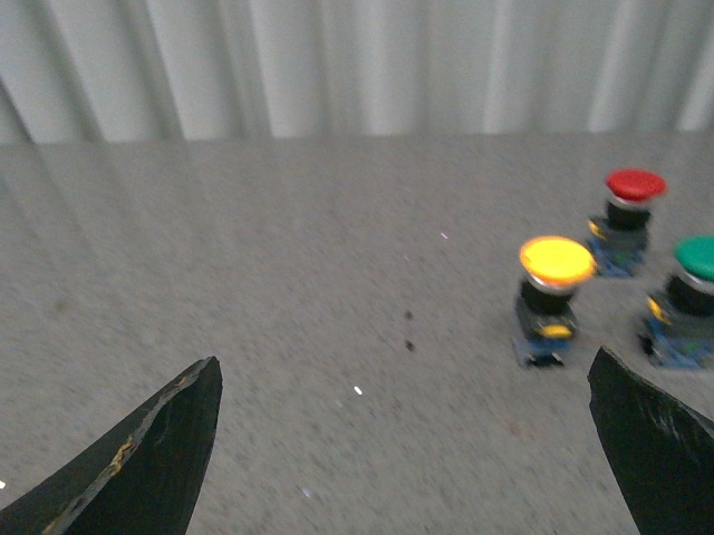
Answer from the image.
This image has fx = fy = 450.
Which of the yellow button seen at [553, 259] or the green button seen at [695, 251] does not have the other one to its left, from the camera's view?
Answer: the yellow button
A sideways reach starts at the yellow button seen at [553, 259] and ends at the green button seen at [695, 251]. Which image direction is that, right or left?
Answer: right
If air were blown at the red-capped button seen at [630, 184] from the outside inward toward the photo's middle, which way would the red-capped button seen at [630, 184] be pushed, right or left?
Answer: left
